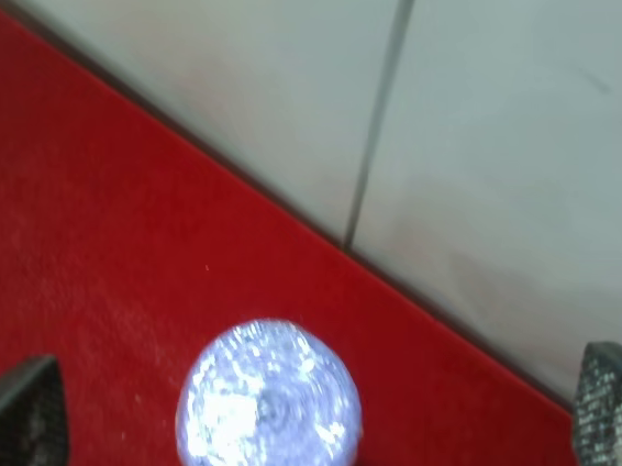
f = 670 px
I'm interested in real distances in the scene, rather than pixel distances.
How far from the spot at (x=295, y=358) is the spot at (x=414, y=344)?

14.9 cm

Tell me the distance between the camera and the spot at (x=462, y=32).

23.2 cm

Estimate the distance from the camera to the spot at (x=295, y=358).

23.7 cm

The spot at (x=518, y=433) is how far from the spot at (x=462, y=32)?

21.9 cm

